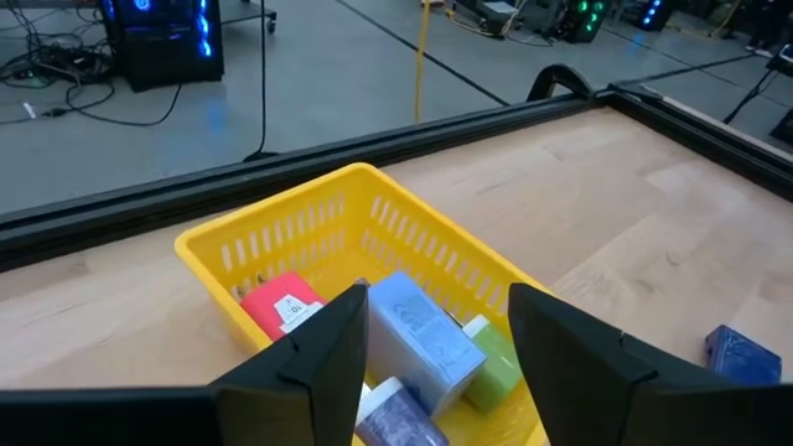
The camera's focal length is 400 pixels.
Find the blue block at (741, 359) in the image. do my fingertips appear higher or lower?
In the image, the fingertips appear higher than the blue block at (741, 359).
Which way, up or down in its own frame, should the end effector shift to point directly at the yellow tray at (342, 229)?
It's down in the gripper's frame.
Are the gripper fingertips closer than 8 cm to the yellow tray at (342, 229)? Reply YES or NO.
NO.
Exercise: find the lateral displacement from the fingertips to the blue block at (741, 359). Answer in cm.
Close to 19.1 cm right.
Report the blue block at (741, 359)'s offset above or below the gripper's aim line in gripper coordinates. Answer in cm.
Go 9.8 cm down.
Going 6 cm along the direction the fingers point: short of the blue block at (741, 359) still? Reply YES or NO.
YES.
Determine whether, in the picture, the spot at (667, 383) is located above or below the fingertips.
The spot at (667, 383) appears below the fingertips in the picture.
